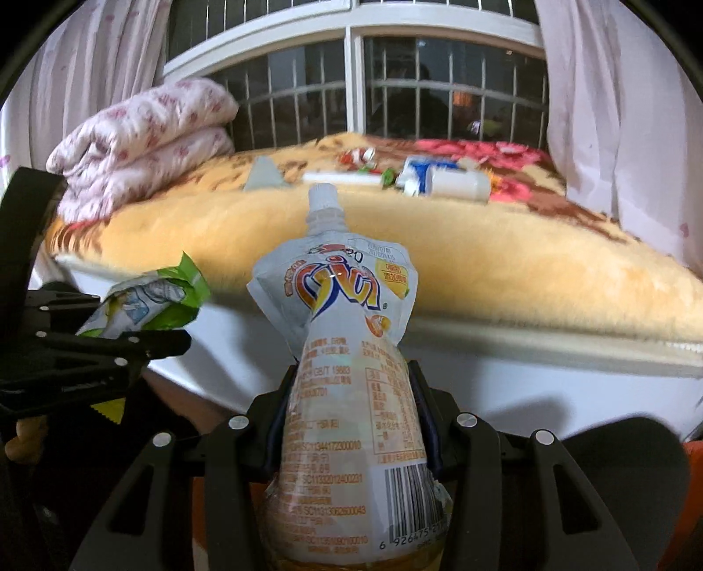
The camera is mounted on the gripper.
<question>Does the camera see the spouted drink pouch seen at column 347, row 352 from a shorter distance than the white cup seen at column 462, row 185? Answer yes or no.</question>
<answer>Yes.</answer>
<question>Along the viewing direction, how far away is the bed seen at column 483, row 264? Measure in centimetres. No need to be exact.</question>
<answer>16</answer>
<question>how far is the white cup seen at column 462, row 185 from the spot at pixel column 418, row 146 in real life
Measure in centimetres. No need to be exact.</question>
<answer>48</answer>
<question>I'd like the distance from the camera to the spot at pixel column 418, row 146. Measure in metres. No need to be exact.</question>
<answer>0.65</answer>
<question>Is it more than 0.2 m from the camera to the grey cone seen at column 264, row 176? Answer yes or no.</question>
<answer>Yes.</answer>
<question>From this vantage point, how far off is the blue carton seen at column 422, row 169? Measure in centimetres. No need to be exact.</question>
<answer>32</answer>
